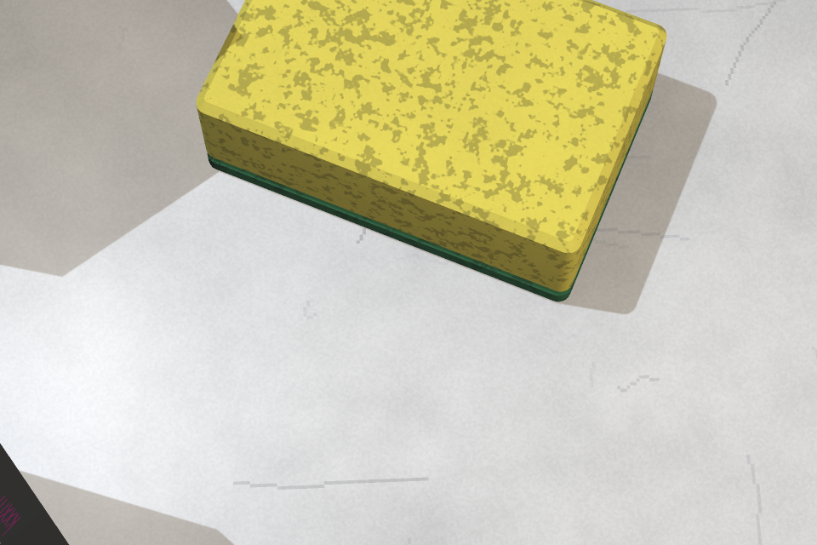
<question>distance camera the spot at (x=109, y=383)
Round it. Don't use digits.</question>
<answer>Forty-eight centimetres</answer>
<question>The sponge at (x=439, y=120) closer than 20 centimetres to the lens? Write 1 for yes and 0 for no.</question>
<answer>0</answer>
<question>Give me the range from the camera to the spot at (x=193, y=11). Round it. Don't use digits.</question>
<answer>Fifty-two centimetres</answer>
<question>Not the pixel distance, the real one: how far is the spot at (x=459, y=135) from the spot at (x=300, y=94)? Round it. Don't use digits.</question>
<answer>Four centimetres</answer>
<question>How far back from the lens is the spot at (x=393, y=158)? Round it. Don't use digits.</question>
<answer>Forty-six centimetres</answer>
